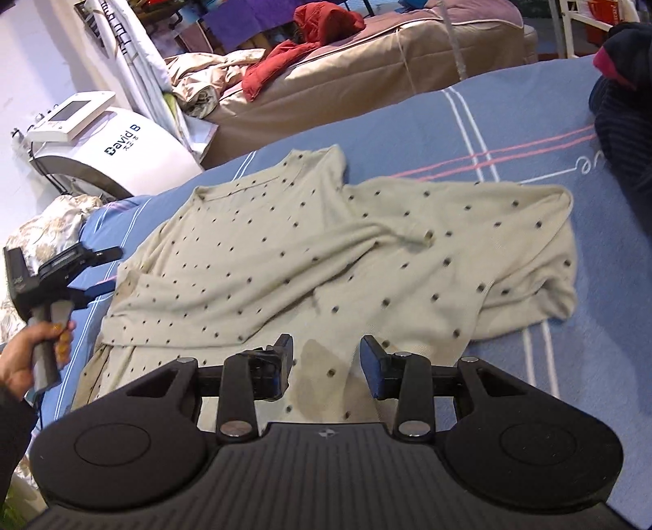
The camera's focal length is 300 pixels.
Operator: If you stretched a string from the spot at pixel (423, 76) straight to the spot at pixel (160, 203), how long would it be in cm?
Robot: 84.1 centimetres.
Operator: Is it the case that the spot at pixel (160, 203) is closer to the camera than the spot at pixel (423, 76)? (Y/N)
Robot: Y.
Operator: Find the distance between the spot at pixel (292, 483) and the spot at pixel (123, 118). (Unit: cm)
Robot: 128.1 centimetres.
